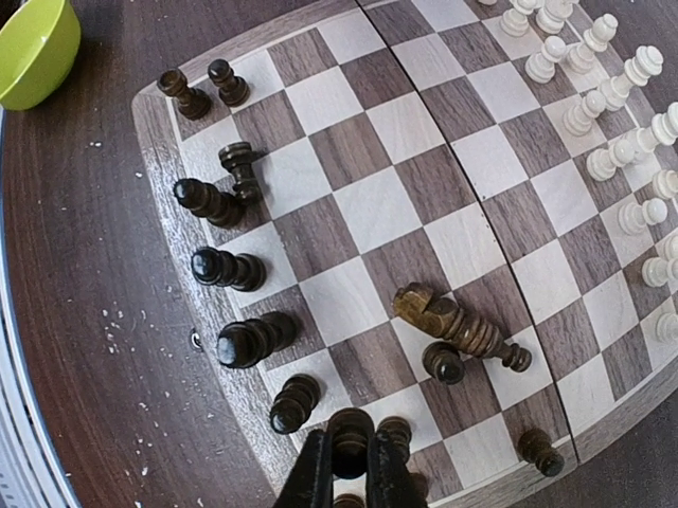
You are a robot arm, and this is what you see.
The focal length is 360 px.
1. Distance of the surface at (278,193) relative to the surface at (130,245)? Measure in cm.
around 10.5 centimetres
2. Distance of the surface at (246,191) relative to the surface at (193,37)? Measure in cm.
around 14.8 centimetres
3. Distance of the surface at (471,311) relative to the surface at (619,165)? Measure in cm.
around 10.0 centimetres
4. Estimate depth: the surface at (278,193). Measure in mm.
around 161 millimetres
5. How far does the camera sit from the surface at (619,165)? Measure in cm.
around 13.1 centimetres
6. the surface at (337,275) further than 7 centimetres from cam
yes
